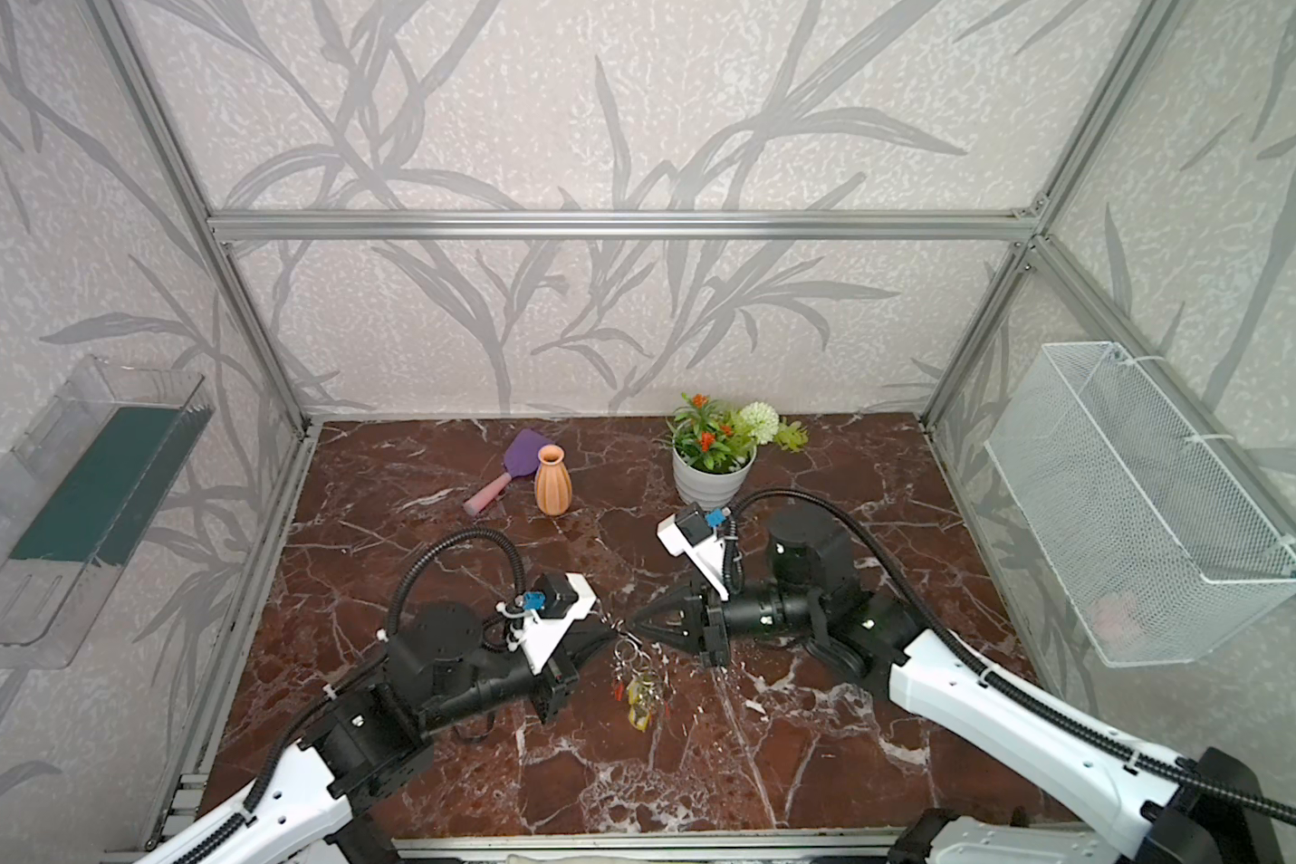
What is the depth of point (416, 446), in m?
1.19
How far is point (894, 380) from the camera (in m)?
1.22
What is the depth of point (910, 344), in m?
1.15
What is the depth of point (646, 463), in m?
1.17
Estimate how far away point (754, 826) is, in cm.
79.8
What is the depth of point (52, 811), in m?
0.72
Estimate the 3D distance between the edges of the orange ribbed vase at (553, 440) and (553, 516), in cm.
12.7
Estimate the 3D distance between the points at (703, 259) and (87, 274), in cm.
80.4
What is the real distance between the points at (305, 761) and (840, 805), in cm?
63.6
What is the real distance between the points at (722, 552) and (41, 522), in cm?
68.7
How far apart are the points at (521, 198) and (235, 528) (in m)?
0.69
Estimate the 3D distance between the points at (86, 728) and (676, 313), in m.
0.97
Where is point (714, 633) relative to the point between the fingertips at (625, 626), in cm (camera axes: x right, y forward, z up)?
7.9, -5.9, 0.6
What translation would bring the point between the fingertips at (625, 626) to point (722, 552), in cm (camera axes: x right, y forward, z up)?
9.1, -3.9, 8.0
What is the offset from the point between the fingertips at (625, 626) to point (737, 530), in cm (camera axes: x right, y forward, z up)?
10.5, -4.1, 10.1
